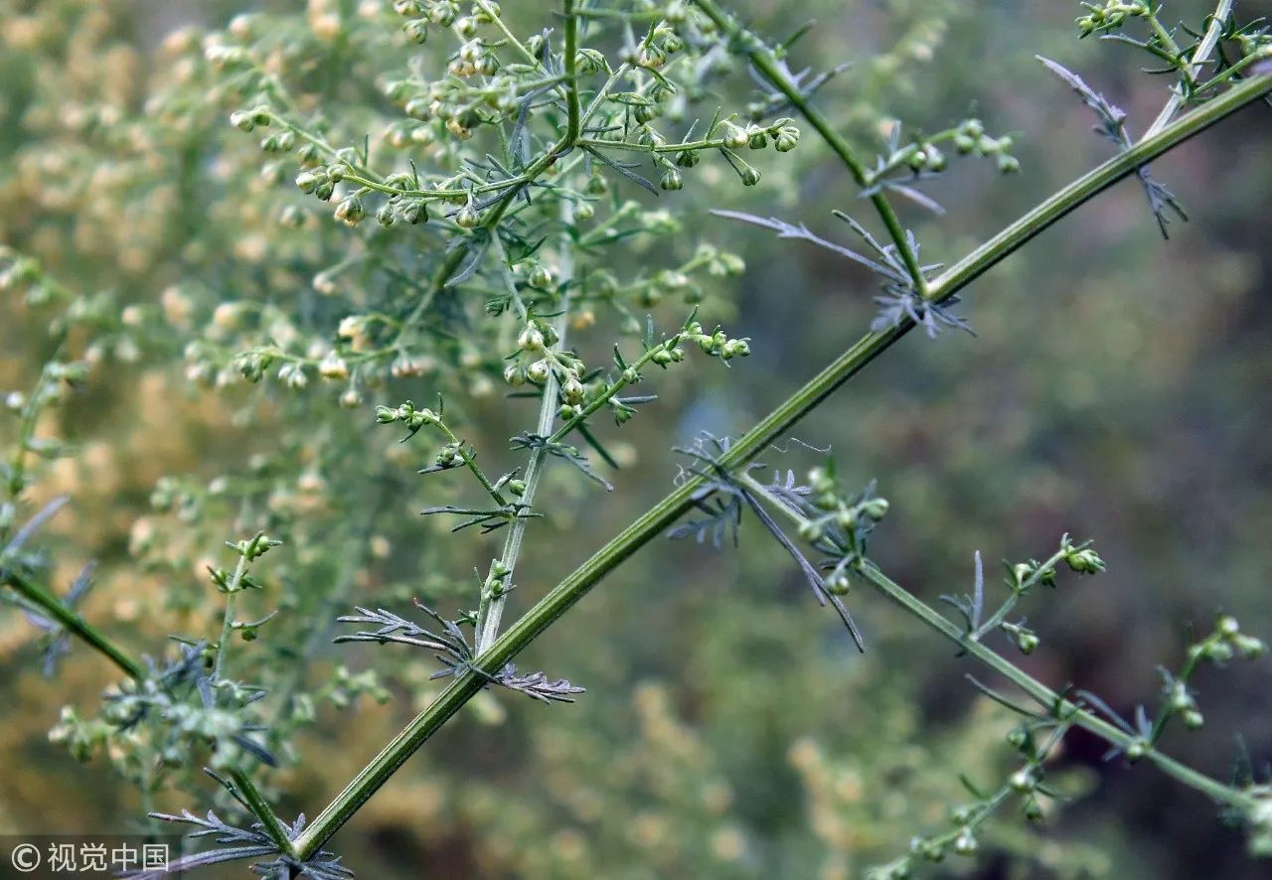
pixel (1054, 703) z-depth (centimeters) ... 13.0
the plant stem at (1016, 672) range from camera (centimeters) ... 12.7
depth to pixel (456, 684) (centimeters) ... 13.4
